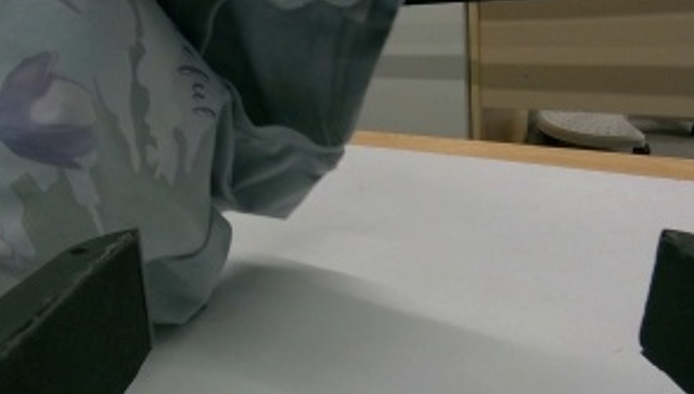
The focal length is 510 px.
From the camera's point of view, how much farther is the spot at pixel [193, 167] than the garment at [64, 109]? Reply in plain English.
The depth gap between the garment at [64, 109] and the farther spot at pixel [193, 167] is 4.6 cm.
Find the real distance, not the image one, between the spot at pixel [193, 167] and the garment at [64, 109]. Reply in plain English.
The segment joining the spot at pixel [193, 167] and the garment at [64, 109] has a length of 6.5 cm.
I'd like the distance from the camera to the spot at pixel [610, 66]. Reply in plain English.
The camera depth at the spot at pixel [610, 66] is 140.6 cm.
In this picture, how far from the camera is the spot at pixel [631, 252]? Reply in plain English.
The distance between the lens and the spot at pixel [631, 252] is 33.0 cm.
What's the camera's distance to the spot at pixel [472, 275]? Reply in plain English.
The range from the camera to the spot at pixel [472, 275] is 33.1 cm.
